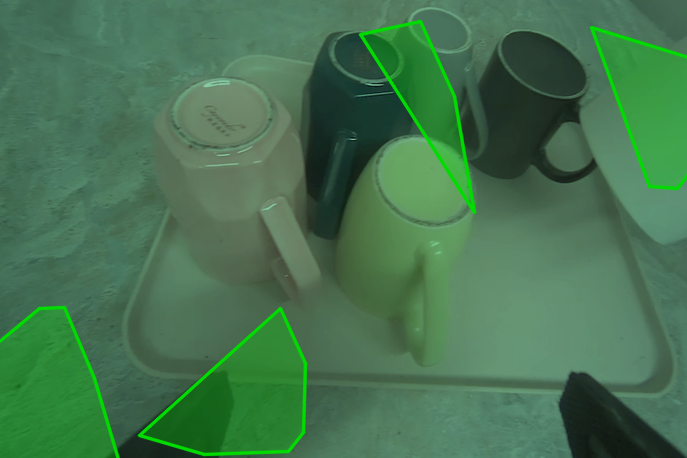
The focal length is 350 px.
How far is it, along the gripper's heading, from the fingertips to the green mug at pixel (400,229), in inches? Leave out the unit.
3.5
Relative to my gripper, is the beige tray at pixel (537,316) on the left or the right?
right
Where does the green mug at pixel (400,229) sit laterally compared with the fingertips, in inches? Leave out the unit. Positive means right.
+0.2
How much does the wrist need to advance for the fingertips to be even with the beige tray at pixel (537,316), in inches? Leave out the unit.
5.5
